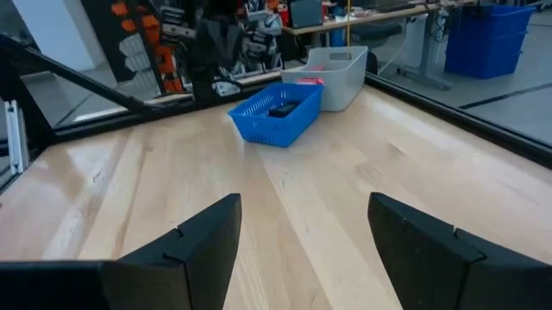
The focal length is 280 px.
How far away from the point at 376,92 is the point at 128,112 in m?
0.565

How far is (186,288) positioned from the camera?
59 mm

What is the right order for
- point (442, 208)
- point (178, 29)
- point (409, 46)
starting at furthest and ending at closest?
1. point (409, 46)
2. point (178, 29)
3. point (442, 208)

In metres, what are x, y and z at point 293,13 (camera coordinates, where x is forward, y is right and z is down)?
(2.098, 0.123, -1.081)

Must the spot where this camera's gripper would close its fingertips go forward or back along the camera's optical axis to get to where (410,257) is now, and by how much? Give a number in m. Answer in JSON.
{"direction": "back", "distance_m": 0.031}

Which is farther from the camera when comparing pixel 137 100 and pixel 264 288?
pixel 137 100

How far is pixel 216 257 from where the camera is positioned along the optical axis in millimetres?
76

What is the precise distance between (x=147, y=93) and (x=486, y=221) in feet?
9.511

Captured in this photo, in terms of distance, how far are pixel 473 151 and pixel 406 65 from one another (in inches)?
125.04

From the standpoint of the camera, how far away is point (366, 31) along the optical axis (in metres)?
2.837

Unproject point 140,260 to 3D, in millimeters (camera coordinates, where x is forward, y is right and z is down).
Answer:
(58, -29, 22)

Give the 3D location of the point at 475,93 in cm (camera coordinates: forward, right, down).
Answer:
(251.7, 180.6, -57.3)

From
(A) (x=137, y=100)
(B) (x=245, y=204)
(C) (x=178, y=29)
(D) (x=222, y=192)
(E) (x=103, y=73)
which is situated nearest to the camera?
(B) (x=245, y=204)

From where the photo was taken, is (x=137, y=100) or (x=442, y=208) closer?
(x=442, y=208)

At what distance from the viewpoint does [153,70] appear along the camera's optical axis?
252.1 cm

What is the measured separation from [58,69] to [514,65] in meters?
3.710

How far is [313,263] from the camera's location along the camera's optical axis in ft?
0.838

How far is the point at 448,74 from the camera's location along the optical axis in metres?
3.040

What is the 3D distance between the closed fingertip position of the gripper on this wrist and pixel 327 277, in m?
0.161

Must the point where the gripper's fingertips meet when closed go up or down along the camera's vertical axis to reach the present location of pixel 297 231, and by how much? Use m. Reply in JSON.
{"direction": "down", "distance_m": 0.060}

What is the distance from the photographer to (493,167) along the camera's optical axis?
33.1 centimetres

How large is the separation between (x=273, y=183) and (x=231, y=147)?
13.7 centimetres

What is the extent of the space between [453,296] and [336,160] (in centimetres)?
33.6

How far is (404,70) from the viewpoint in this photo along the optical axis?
3.099 meters

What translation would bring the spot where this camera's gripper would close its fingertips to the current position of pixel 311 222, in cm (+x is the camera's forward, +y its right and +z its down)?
(19.1, 2.6, 5.3)

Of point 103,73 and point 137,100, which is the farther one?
point 103,73

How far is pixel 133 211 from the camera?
361 mm
